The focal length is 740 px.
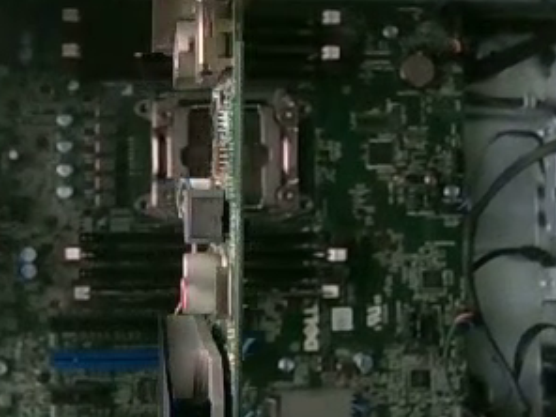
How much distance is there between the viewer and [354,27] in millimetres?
447

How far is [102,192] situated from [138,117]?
0.160ft

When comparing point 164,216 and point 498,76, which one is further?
point 498,76

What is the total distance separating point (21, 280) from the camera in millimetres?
405

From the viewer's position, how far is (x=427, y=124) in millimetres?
454

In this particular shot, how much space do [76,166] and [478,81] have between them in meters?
0.25

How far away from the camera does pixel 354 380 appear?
438 millimetres

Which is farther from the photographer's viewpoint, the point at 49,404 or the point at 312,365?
the point at 312,365

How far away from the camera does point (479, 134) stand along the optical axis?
47.1 cm

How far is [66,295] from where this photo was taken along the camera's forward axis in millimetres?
410

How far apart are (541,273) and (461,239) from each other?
61 millimetres

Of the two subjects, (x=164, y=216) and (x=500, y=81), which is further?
(x=500, y=81)

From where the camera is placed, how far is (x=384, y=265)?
445 mm

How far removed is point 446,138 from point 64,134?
22.3 centimetres

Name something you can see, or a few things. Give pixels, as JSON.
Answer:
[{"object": "gpu", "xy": [218, 198]}]

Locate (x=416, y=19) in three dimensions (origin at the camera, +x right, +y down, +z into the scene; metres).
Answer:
(0.080, -0.111, 0.455)

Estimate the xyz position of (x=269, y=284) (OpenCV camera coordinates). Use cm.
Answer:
(-0.6, 4.4, 42.8)

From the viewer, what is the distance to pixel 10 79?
1.345ft
